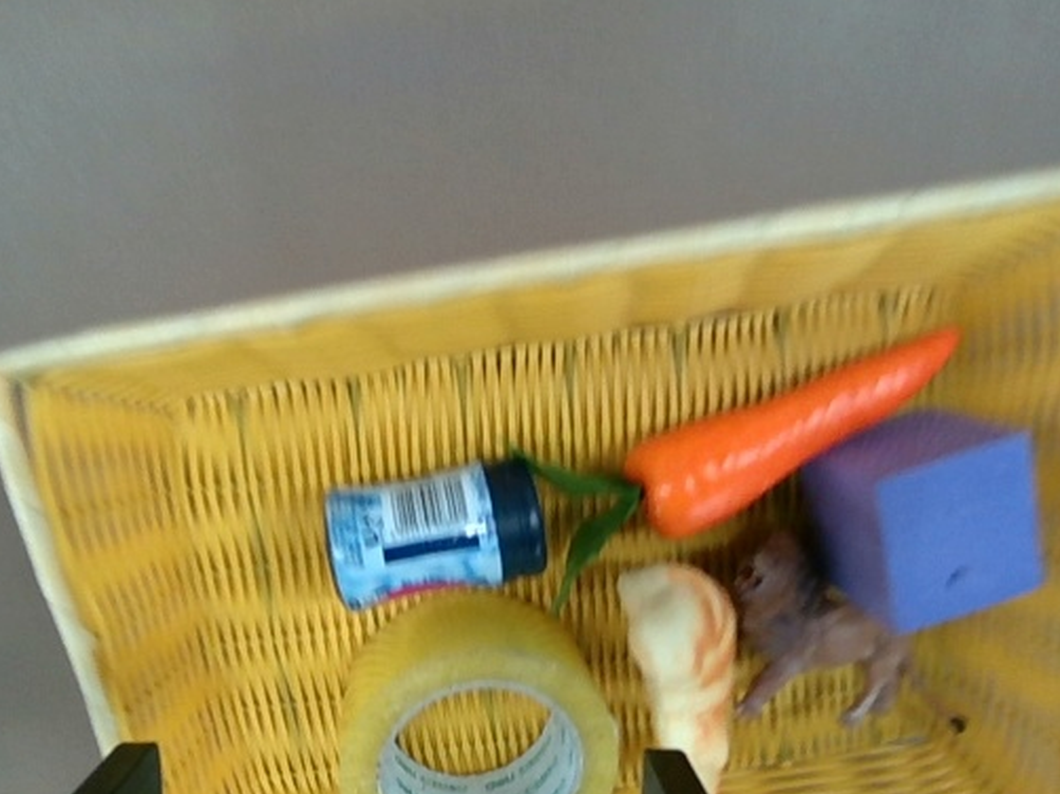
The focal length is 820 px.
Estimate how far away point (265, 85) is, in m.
0.29
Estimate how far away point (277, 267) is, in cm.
31.1
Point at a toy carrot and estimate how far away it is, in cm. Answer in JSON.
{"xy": [792, 433], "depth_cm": 31.2}
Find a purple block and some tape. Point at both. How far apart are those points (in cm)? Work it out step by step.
Purple block: at (923, 518), depth ~ 29.0 cm
Tape: at (484, 738), depth ~ 37.6 cm
Gap across the image ~ 18.8 cm
Depth gap = 37.6 - 29.0 = 8.6 cm
Straight-line distance = sqrt(gap across the image**2 + depth gap**2) = sqrt(18.8**2 + 8.6**2) = 20.7 cm
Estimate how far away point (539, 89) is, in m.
0.30
